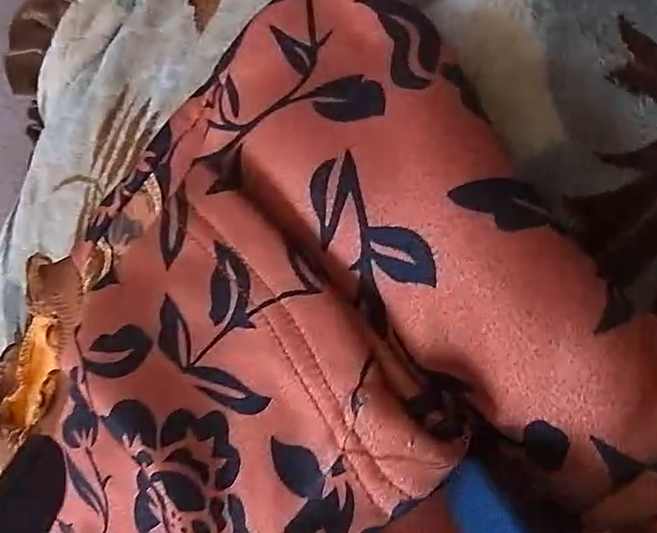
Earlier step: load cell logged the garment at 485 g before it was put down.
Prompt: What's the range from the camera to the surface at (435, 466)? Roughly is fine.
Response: Around 0.10m

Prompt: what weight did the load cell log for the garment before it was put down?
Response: The load cell logged 485 g.

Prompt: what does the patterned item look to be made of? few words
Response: Soft woven or knit fabric

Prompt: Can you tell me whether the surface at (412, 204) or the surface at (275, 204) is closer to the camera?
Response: The surface at (412, 204)

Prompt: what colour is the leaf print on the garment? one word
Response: Black

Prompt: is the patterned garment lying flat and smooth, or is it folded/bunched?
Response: It's bunched up, with a deep fold running through it.

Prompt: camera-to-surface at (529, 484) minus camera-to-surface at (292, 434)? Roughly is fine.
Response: Around -0.03m

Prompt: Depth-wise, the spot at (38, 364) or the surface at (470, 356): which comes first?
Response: The surface at (470, 356)

